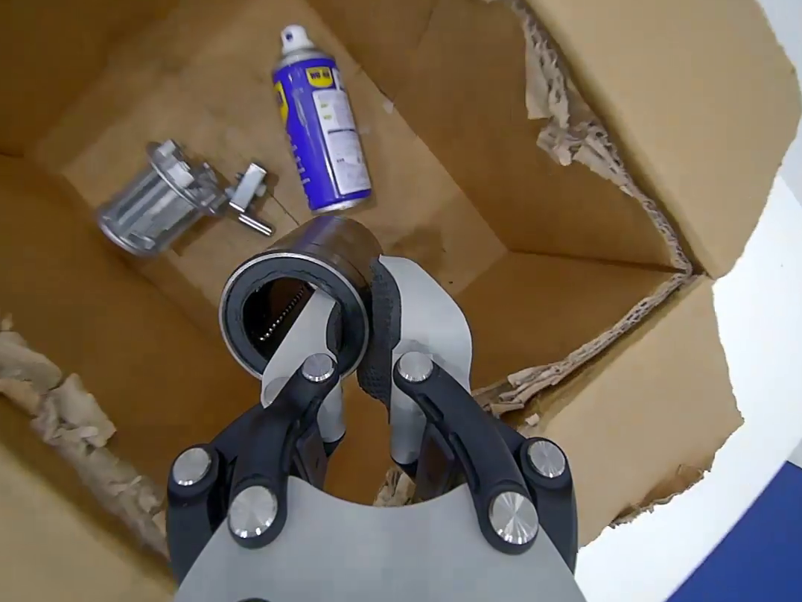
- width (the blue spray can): 4.4 cm
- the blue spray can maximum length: 12.2 cm
